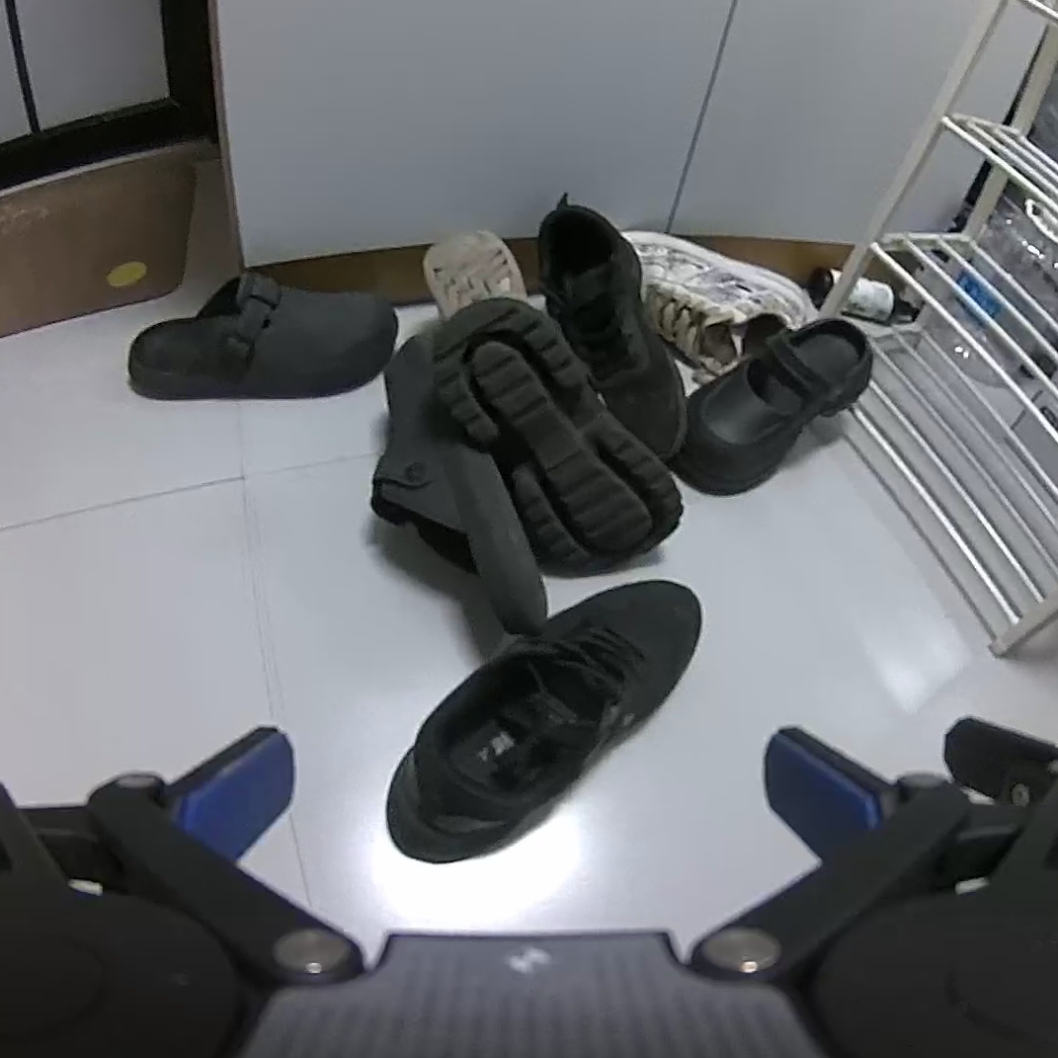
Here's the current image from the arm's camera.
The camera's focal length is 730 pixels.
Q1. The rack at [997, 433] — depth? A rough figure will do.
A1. 0.86 metres.

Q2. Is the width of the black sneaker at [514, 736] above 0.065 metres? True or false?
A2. True.

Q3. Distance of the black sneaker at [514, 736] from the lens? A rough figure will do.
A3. 0.50 metres.

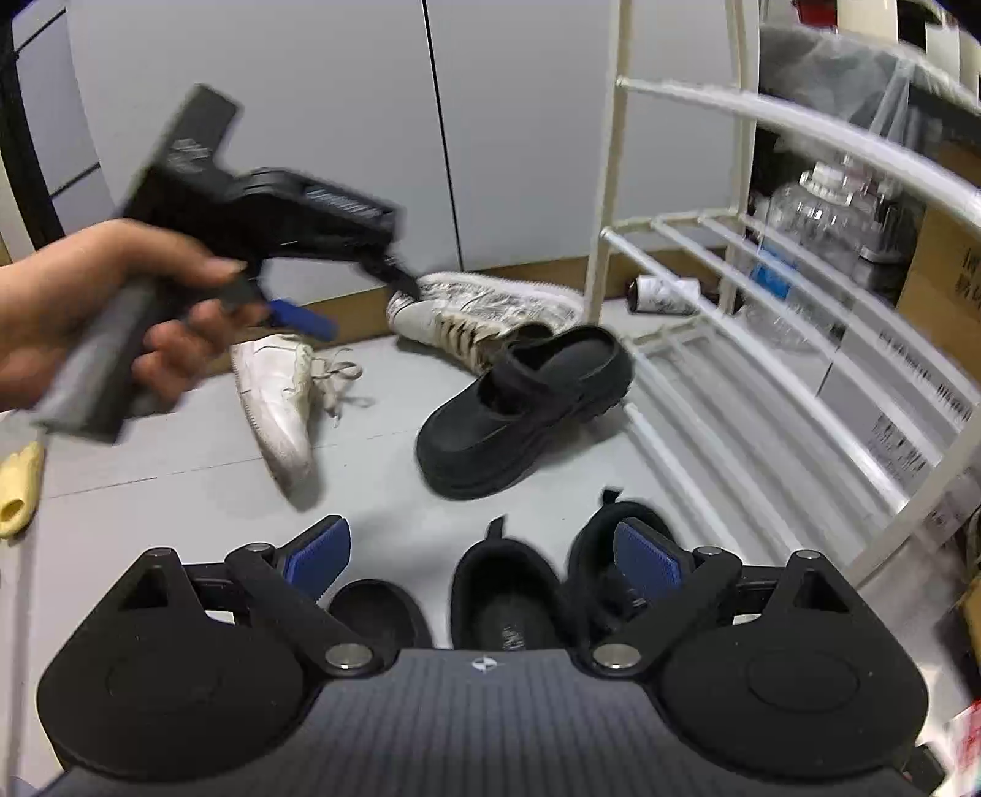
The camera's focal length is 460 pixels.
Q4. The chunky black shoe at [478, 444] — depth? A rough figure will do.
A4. 0.45 metres.

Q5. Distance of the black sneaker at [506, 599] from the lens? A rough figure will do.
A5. 0.35 metres.

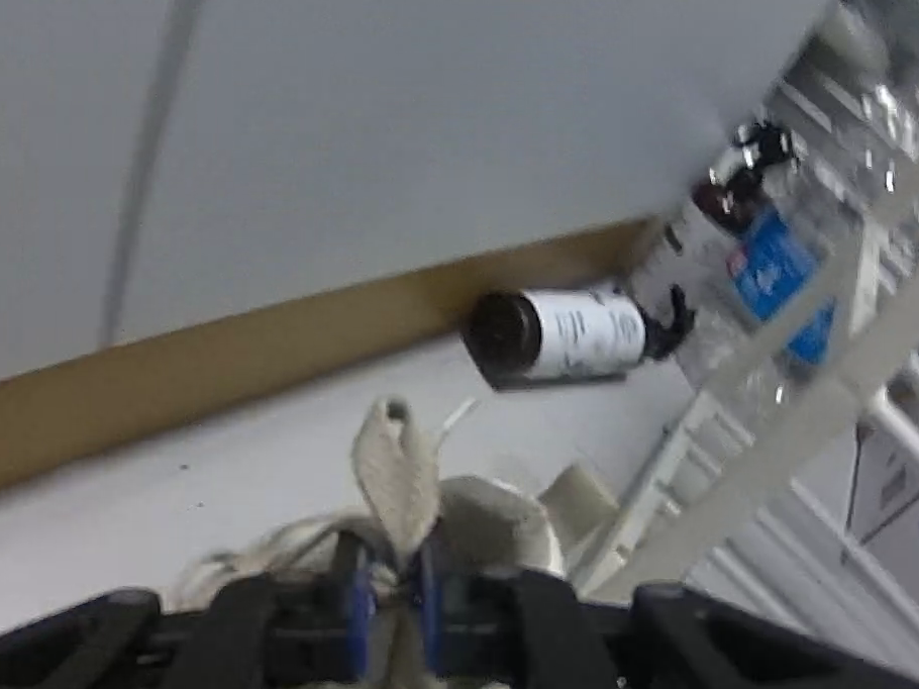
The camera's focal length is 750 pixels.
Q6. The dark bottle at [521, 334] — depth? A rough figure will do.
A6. 0.44 metres.

